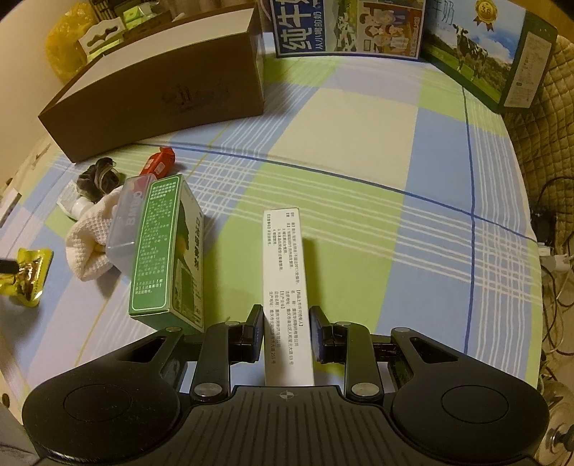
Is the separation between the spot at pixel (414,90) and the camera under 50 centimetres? yes
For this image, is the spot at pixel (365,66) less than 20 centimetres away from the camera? no
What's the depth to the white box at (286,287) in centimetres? The white box at (286,287) sits about 13.6 centimetres away.
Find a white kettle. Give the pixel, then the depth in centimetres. I don't see any white kettle in this image.
